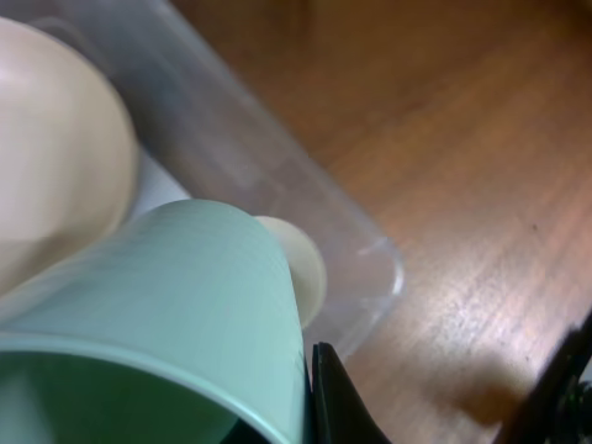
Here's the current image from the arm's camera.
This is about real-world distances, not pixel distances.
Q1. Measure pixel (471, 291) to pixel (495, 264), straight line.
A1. 0.047 m

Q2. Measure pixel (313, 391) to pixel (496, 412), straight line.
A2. 0.397 m

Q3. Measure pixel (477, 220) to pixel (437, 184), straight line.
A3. 0.062 m

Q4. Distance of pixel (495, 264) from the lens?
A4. 0.433 m

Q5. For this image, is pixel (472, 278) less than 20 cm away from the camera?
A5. no

